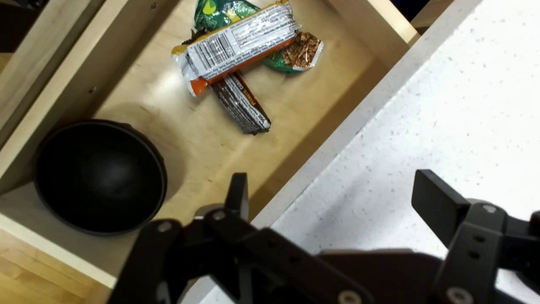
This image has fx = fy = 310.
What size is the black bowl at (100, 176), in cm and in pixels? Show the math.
True size ≈ 12.2 cm
Opposite edges: (34, 177), (166, 177)
Size in the image = 166 - 34 = 132 px
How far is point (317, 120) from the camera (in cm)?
36.6
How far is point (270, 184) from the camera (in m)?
0.38
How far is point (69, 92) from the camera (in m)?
0.26
